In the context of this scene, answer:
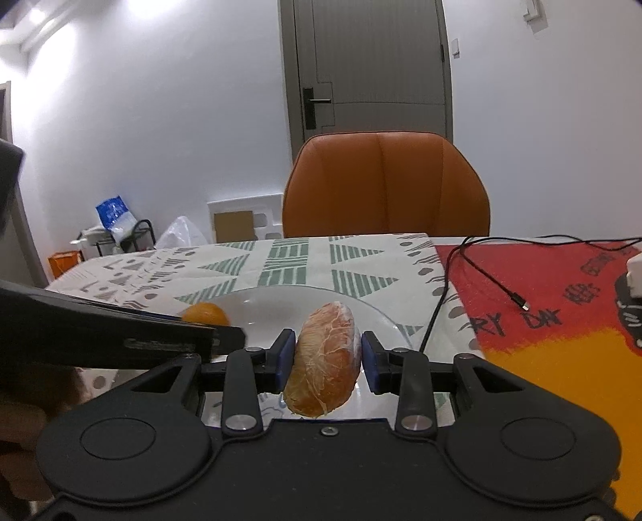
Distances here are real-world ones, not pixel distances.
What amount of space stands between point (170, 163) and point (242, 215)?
1.883 feet

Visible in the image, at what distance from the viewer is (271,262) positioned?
1.288ft

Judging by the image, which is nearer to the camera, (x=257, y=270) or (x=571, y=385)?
(x=571, y=385)

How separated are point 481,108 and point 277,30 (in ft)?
3.650

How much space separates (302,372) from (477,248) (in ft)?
1.219

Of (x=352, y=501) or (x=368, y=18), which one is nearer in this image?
(x=352, y=501)

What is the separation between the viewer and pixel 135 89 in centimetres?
132.1

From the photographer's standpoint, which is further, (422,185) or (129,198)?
(129,198)

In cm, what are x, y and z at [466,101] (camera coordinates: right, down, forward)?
(66.4, -79.0, 118.7)

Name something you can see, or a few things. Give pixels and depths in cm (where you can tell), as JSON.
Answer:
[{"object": "red-orange mat", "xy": [562, 304], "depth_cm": 26.1}, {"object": "black cable", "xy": [481, 273]}, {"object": "orange", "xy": [204, 313]}]

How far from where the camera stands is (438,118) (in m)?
1.408

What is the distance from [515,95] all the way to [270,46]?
122.7 centimetres

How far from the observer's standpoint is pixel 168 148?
150.9cm

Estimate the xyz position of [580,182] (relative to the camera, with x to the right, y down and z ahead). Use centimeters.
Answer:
(67.1, -22.1, 57.1)

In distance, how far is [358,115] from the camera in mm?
1431

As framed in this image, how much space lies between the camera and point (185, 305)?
306mm

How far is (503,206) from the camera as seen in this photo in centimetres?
104.4

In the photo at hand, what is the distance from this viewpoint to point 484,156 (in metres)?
1.136
